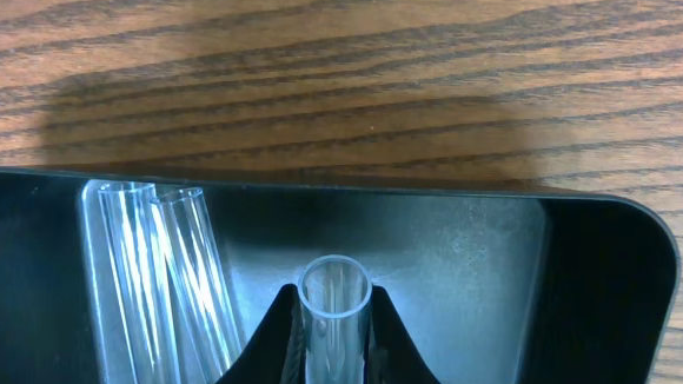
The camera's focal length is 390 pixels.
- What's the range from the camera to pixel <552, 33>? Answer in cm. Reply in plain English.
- Somewhere near 12.3 cm.
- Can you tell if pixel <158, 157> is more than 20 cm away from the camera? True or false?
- false
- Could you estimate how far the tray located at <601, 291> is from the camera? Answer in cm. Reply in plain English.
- 11.4 cm or so.
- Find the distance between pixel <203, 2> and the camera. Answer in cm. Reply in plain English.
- Looks like 12.0 cm.
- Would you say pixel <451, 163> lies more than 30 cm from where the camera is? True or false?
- false
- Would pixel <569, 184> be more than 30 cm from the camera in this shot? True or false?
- false
